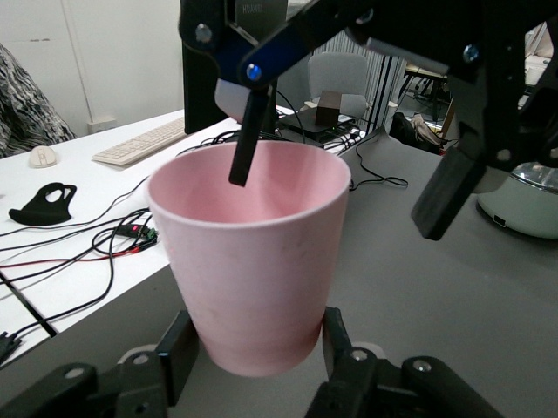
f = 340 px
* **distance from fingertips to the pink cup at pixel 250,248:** 0.090 meters
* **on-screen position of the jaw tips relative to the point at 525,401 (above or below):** above
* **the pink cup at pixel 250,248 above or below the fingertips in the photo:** above
